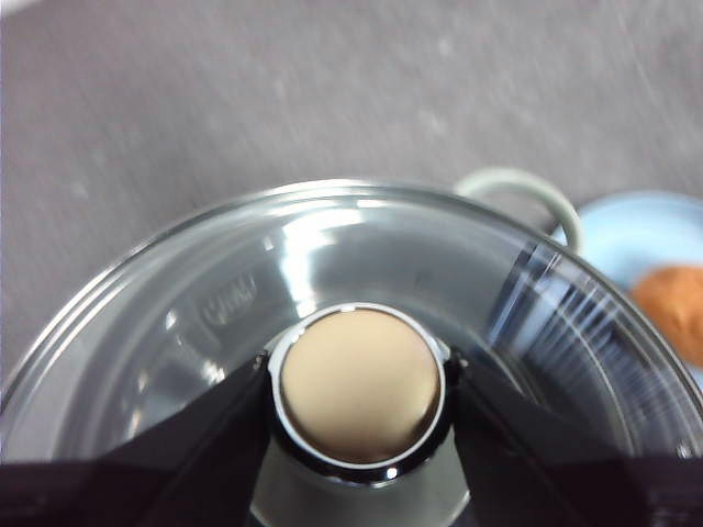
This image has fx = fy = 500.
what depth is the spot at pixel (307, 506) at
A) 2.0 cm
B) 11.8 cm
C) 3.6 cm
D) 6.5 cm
B
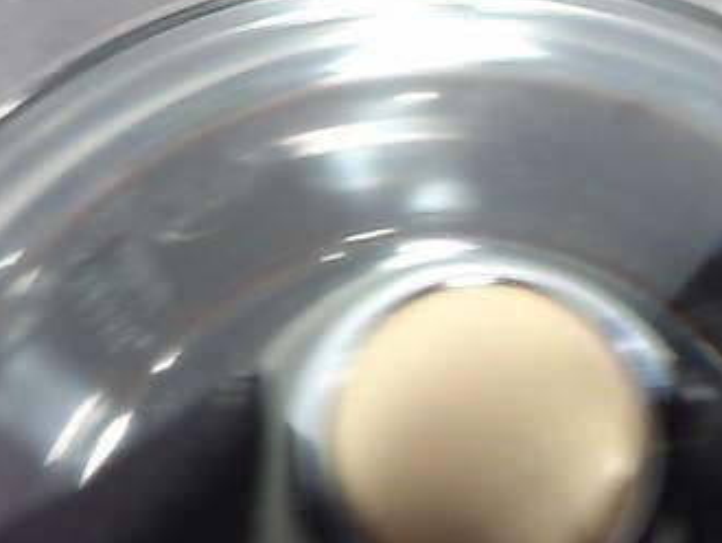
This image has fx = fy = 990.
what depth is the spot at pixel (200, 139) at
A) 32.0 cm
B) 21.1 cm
B
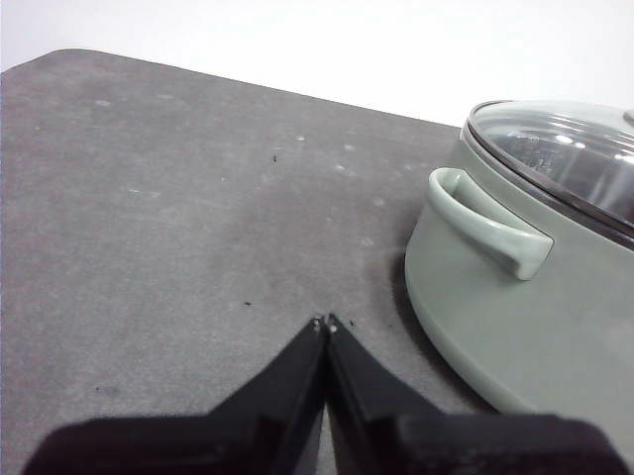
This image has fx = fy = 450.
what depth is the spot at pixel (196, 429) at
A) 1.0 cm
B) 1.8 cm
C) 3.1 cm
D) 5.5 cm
D
